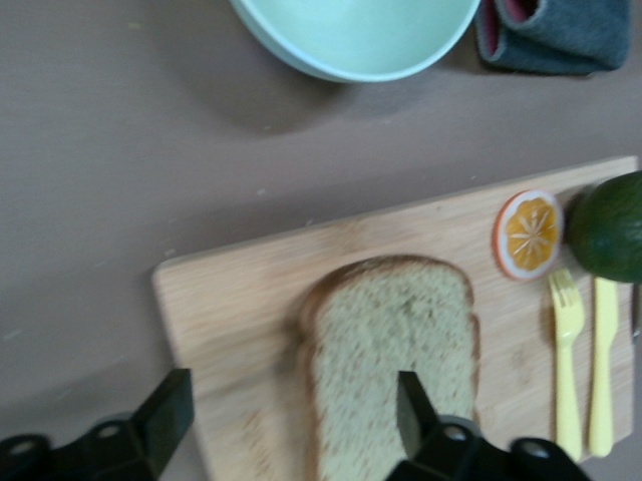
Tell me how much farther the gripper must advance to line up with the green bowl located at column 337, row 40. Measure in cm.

4.5 cm.

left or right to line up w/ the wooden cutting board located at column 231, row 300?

Left.

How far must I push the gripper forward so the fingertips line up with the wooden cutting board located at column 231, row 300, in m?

0.034 m.

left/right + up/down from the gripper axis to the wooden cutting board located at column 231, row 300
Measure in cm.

Left 3.5 cm; up 2.7 cm.

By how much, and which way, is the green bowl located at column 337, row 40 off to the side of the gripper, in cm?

Right 1.8 cm.

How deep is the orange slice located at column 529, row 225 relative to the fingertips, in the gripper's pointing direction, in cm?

8.9 cm.

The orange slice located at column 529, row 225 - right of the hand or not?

Yes.

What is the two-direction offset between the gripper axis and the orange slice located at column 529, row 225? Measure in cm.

Right 14.3 cm; up 6.0 cm.

